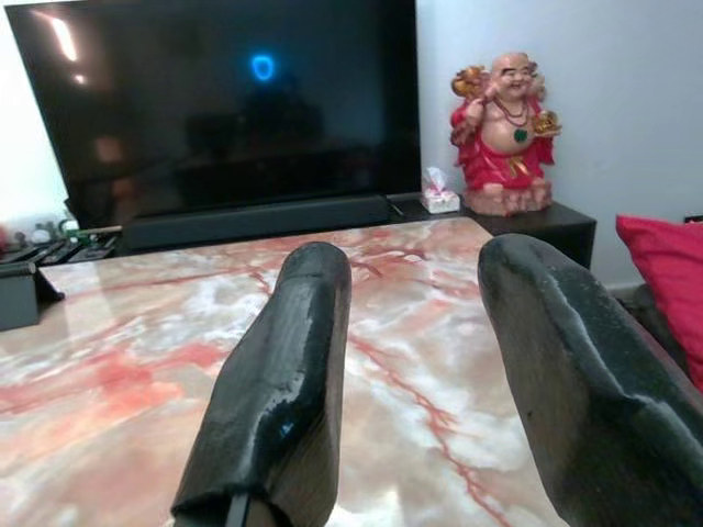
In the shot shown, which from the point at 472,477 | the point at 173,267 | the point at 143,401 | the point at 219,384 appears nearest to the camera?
the point at 219,384

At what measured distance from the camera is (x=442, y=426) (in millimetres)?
339

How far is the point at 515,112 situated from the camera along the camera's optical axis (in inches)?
52.57

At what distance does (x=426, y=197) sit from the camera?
4.776 ft

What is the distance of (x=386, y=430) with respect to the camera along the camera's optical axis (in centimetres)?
34.1

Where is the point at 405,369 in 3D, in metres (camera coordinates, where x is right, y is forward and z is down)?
(0.051, 0.411, 0.100)

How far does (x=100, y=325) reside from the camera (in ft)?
1.88

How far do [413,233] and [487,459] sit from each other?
19.85 inches

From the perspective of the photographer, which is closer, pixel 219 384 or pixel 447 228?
pixel 219 384

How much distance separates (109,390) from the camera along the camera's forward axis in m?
0.43

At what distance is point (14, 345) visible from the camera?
0.55m

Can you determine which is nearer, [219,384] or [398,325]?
[219,384]

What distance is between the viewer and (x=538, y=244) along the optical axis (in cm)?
8.8

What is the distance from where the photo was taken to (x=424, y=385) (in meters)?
0.39

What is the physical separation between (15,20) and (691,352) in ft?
5.72

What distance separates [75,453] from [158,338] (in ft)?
0.58

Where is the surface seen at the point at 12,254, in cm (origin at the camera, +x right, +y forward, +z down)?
(-111.0, 142.5, -2.9)

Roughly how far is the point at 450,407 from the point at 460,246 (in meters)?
0.38

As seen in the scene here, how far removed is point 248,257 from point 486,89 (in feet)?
3.19

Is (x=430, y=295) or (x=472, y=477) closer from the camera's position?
(x=472, y=477)

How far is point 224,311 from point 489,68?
4.207 ft

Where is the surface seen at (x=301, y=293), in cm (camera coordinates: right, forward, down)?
(-0.8, 7.4, 0.5)

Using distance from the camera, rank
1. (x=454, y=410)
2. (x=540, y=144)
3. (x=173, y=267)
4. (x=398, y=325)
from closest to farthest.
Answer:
(x=454, y=410)
(x=398, y=325)
(x=173, y=267)
(x=540, y=144)
